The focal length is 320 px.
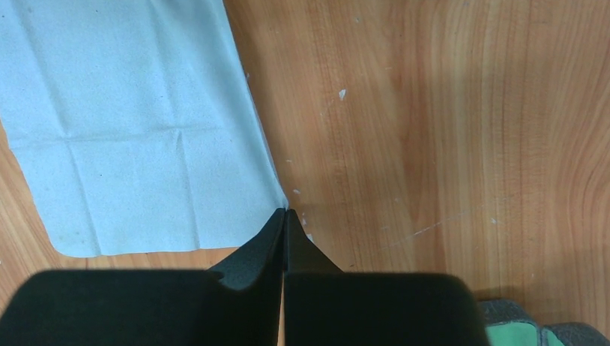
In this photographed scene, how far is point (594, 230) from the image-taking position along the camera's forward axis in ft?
0.472

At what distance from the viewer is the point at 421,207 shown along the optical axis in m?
0.146

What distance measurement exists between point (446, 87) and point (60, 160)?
0.178 meters

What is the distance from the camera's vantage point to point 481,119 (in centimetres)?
13.3

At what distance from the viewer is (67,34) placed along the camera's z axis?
0.437 feet

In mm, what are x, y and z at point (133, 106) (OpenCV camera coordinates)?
(-76, -30, 141)

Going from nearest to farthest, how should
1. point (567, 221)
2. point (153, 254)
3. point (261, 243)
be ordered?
point (261, 243)
point (567, 221)
point (153, 254)

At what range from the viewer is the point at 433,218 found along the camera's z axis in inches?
5.81

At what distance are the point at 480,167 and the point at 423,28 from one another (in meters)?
0.063

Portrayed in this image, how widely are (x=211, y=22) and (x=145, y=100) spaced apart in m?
0.045

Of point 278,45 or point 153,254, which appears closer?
point 278,45

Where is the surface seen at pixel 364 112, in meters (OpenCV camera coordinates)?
(0.025, -0.025, 0.135)

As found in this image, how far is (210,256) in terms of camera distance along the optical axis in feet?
0.534

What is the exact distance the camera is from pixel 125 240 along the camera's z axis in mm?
162

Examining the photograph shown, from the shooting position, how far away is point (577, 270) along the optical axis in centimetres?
15.0

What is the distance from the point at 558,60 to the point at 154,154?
0.172 m

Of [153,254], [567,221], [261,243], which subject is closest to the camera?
[261,243]

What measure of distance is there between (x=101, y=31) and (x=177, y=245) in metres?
0.102

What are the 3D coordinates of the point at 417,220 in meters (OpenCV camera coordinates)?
(0.051, 0.022, 0.148)

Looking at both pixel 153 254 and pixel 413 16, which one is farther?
pixel 153 254

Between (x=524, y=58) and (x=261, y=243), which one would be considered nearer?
(x=261, y=243)

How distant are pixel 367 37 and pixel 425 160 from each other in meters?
0.056

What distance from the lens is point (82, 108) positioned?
0.468 ft
